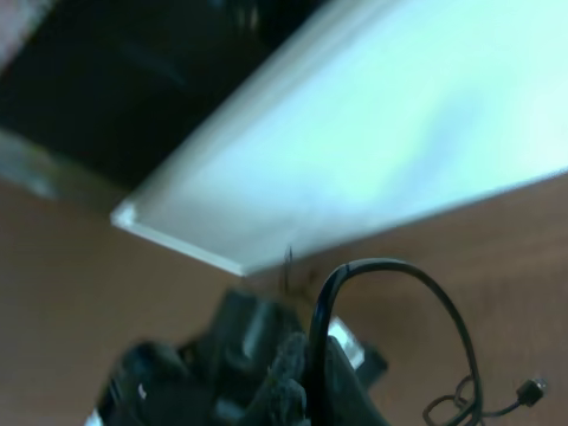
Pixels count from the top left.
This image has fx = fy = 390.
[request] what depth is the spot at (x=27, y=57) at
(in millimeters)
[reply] I'd say 826 mm.
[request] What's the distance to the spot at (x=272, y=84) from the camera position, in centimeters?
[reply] Roughly 52.7 cm from the viewpoint.
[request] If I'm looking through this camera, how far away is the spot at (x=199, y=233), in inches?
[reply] Around 40.0 in.
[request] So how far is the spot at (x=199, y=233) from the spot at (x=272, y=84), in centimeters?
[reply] 57.6 cm
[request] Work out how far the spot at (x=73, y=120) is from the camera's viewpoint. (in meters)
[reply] That's 0.954 m.
